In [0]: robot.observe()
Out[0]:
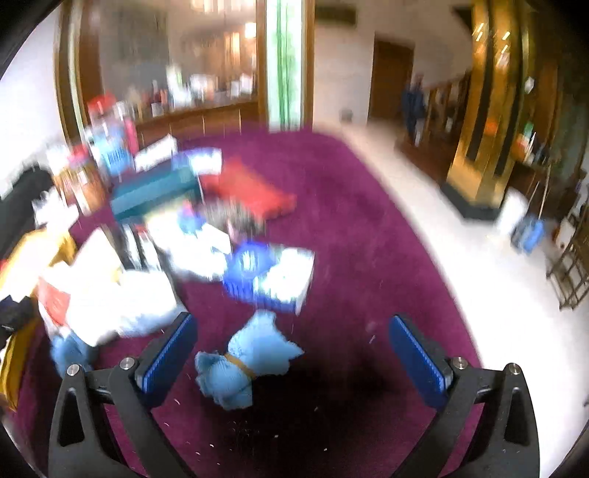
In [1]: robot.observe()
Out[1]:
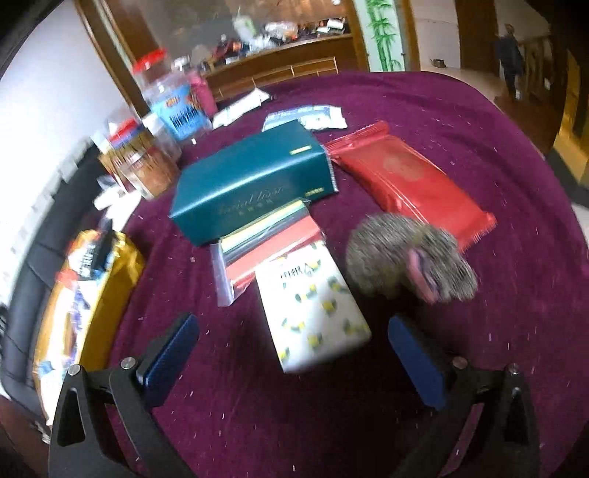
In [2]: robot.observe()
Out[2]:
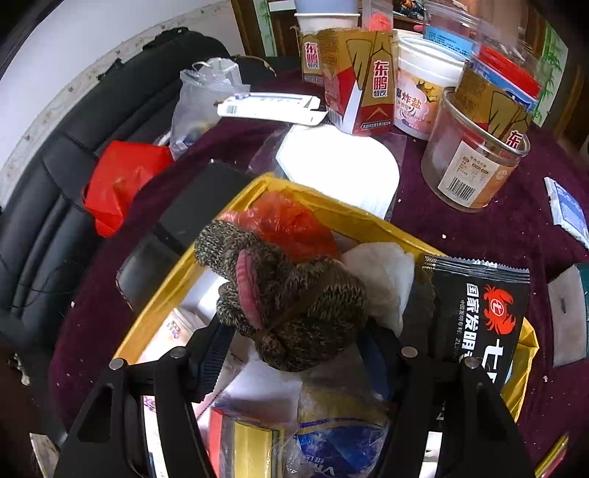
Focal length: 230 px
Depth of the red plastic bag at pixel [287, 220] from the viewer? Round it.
12 cm.
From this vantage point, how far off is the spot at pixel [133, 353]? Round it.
11 cm.
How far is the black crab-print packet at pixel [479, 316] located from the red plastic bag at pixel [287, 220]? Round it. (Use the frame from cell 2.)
11 cm.
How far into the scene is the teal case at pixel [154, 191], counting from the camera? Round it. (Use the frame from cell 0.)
28 cm.
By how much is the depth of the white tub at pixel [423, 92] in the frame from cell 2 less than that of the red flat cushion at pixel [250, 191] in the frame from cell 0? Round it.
17 cm.
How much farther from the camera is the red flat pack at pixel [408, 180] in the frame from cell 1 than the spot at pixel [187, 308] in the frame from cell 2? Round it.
4 cm.
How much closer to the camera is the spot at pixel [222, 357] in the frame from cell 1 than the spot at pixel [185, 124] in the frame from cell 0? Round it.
86 cm.
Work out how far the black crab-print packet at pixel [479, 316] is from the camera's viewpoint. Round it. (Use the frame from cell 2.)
7 cm.
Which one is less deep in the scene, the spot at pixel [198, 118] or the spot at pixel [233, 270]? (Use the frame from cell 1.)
The spot at pixel [233, 270].
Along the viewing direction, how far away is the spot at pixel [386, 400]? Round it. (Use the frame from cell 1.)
11 cm.
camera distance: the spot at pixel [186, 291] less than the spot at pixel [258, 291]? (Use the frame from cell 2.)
No.
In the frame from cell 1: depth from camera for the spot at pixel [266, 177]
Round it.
18 cm.
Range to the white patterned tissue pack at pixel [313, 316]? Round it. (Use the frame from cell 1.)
13 cm.
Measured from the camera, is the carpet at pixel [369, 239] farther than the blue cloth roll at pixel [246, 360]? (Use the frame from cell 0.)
Yes.
